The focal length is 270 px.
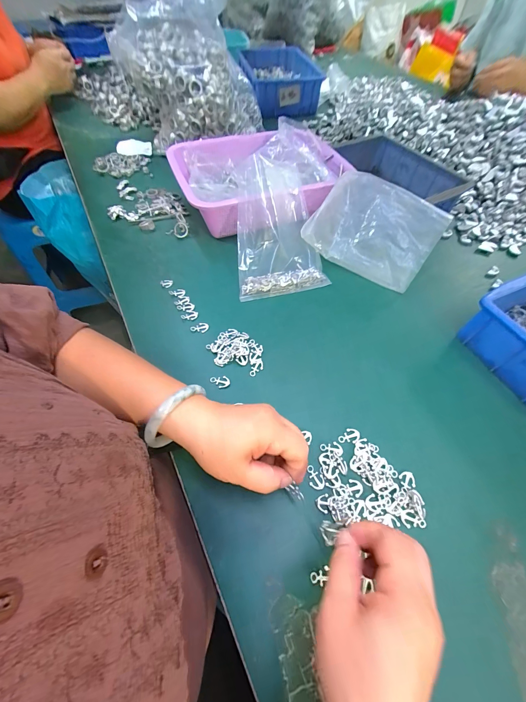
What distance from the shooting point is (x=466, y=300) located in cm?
42.7

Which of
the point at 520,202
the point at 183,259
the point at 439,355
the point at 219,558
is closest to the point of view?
the point at 219,558

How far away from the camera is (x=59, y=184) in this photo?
76.4 centimetres

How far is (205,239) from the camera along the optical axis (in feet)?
1.596

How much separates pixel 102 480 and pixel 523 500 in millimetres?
387

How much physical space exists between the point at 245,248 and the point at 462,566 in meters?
0.443

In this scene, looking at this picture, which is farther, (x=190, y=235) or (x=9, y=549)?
(x=190, y=235)

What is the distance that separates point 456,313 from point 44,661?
524 millimetres

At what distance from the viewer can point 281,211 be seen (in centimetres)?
44.0

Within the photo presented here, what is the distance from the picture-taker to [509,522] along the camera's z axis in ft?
0.872

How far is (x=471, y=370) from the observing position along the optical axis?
14.18 inches

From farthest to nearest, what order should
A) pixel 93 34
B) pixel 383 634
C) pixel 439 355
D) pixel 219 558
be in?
pixel 93 34 > pixel 439 355 > pixel 219 558 > pixel 383 634

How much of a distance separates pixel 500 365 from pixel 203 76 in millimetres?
740

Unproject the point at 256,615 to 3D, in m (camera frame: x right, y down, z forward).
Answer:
(-0.006, 0.220, 0.225)

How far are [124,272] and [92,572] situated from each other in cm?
42.0

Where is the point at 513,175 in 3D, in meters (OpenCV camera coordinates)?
(0.494, -0.345, 0.534)

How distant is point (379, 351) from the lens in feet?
1.215

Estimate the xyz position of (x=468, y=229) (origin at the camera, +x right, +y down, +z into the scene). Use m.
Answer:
(0.389, -0.229, 0.514)

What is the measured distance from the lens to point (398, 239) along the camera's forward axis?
40.8cm

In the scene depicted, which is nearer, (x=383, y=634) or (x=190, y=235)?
(x=383, y=634)

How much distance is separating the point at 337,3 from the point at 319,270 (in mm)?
1575

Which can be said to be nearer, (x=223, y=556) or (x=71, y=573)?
(x=71, y=573)

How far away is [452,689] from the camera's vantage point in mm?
204
